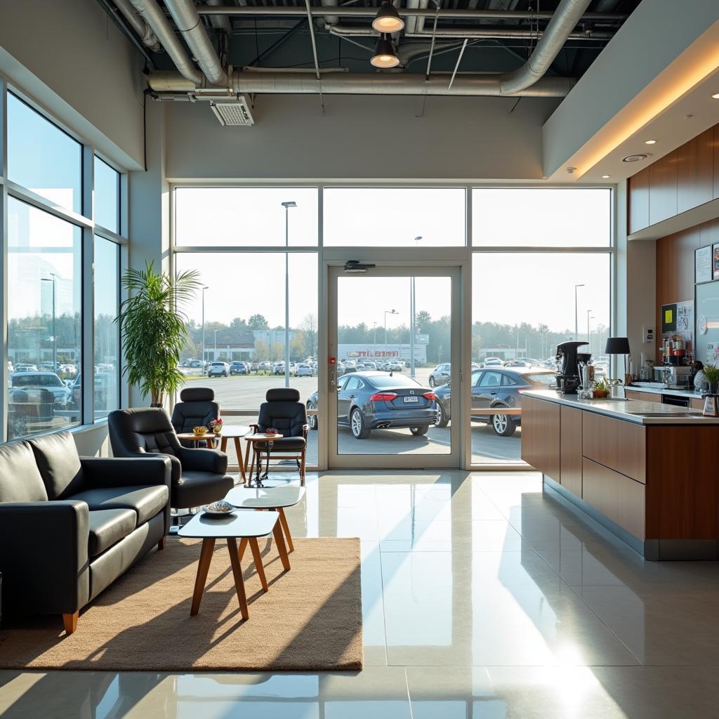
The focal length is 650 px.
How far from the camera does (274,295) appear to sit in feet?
26.9

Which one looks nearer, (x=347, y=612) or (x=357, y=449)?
(x=347, y=612)

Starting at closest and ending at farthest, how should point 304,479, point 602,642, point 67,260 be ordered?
point 602,642, point 67,260, point 304,479

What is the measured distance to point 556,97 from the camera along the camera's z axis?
787cm

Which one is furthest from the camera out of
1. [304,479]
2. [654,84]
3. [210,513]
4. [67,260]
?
[304,479]

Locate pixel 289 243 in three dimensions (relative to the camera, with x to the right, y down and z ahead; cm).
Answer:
(-87, -145, 816)

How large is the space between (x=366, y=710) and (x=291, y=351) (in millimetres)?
5887

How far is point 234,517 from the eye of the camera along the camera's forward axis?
3896 millimetres

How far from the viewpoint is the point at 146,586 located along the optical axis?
4.01 m

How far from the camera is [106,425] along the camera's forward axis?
22.0ft

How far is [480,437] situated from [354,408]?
163cm

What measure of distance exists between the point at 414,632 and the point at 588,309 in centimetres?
593

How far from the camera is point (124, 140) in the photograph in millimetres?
6996

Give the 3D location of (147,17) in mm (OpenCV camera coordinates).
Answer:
(-1773, -2861, 5457)

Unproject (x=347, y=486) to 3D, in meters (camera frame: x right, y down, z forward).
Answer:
(-0.13, 1.38, 7.09)

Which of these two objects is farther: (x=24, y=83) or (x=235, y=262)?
(x=235, y=262)

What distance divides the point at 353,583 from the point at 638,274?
575cm

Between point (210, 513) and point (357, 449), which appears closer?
point (210, 513)

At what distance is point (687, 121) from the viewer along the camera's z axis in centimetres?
562

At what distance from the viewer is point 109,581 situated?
3.73 m

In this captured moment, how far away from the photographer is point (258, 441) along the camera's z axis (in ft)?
22.2

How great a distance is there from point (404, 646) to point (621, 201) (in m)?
6.61

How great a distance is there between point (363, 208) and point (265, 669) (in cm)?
623
